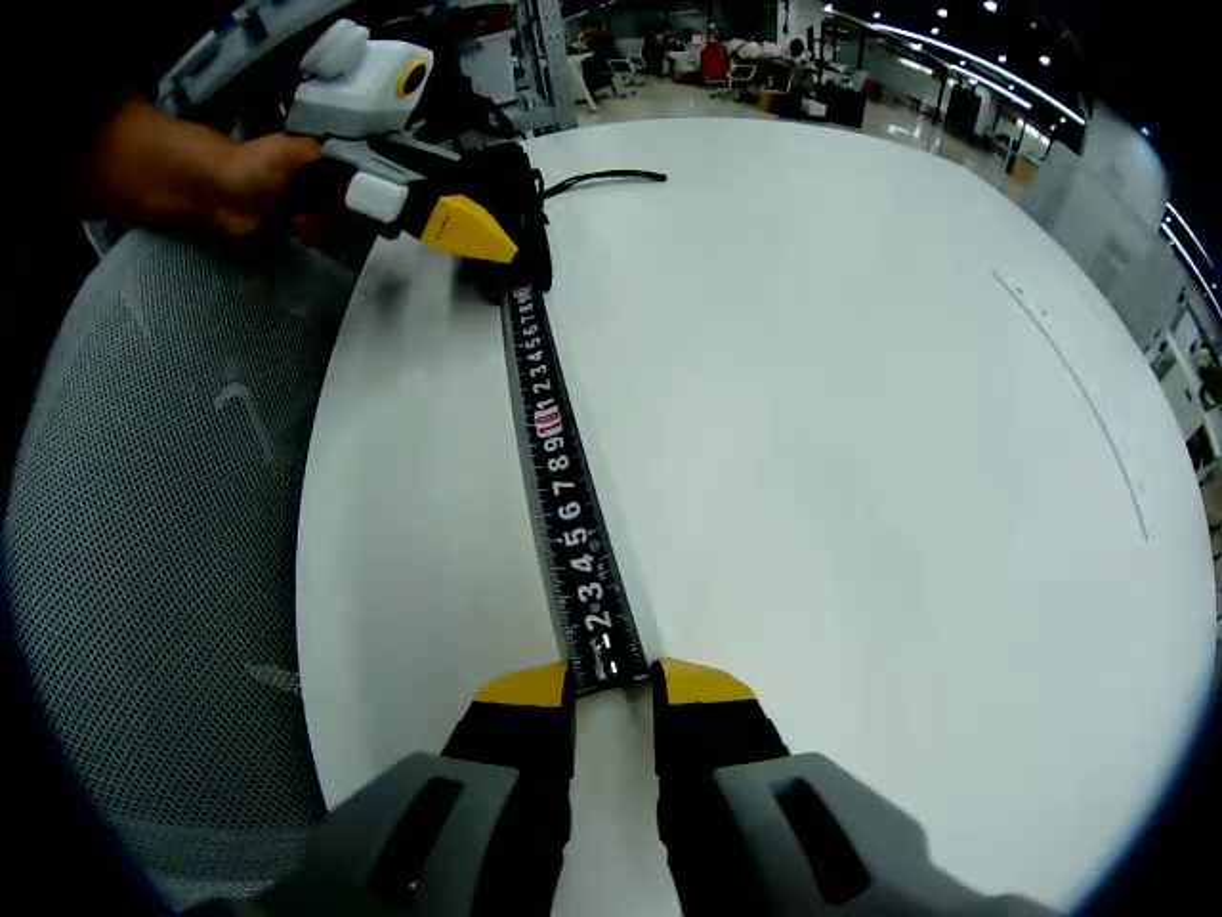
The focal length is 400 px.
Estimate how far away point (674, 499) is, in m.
0.156
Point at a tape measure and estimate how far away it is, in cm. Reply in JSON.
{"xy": [596, 629], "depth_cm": 11.9}
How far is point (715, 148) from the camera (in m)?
0.342
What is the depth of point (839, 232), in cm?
24.5
